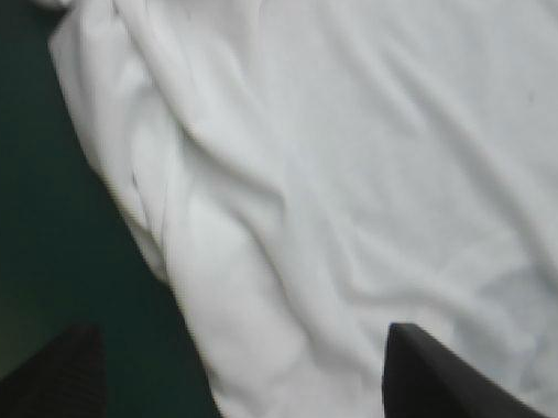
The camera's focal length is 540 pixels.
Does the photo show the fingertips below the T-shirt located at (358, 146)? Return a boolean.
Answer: True.
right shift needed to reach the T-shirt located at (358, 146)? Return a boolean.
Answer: True
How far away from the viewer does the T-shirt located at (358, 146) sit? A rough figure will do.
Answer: The T-shirt located at (358, 146) appears at a camera distance of 30 cm.
